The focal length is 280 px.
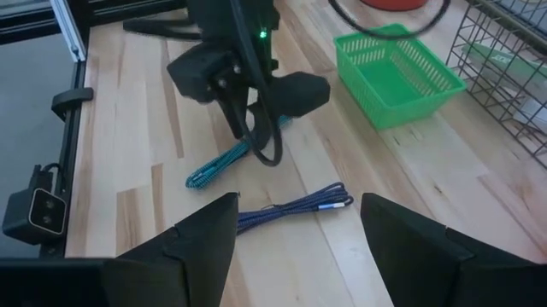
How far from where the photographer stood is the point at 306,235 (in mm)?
300

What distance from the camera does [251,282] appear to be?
276mm

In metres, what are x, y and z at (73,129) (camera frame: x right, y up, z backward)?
(-0.293, 0.038, -0.399)

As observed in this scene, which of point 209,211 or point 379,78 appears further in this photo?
point 379,78

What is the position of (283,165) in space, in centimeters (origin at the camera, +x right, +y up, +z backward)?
(1.2, -1.2, -35.0)

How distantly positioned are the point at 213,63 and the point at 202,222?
0.19 meters

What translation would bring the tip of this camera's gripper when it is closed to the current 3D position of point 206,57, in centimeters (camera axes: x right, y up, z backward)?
(-7.0, 10.5, -13.4)

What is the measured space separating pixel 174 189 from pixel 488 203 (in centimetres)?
36.6

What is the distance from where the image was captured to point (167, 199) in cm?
33.0

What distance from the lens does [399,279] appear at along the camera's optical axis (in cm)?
8.0

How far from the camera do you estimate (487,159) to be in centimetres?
34.3

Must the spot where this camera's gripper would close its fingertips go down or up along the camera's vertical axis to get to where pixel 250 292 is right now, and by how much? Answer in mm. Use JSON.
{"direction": "down", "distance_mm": 117}

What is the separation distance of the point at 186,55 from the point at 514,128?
1.373 feet

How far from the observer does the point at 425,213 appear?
0.31m

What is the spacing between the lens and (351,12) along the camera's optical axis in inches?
21.16

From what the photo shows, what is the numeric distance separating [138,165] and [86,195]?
0.07 m

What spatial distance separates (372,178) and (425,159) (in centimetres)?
7.5

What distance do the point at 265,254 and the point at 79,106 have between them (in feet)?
1.22

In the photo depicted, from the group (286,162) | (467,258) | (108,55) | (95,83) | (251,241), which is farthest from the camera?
(108,55)

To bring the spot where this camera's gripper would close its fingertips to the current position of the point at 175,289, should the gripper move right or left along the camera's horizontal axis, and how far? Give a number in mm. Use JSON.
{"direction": "left", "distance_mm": 30}

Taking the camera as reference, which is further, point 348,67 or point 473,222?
point 348,67

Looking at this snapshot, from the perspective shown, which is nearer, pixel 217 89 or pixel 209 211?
pixel 209 211

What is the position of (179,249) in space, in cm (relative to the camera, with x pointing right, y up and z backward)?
(-2.1, -2.1, -6.1)

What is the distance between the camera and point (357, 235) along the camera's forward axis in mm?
297

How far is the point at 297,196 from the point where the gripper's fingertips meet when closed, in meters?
0.22

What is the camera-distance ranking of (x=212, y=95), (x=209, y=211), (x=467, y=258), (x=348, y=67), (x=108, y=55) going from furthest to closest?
(x=108, y=55) → (x=348, y=67) → (x=212, y=95) → (x=209, y=211) → (x=467, y=258)

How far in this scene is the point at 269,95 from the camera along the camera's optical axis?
0.846 ft
